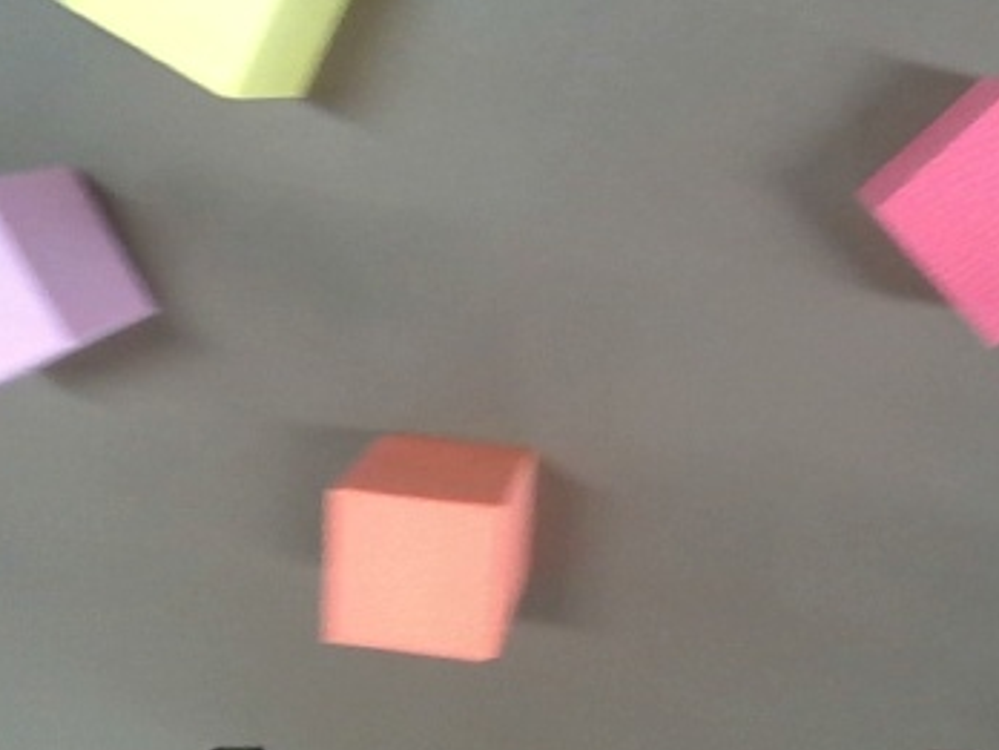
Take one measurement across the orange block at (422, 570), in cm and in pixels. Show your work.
Actual size ≈ 8.3 cm
Edge pixels: (413, 652), (438, 438)
Size in the image = √((438 - 413)² + (652 - 438)²) = 215 px
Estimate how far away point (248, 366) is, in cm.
44.2
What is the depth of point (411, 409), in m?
0.443
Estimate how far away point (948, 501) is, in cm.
43.9
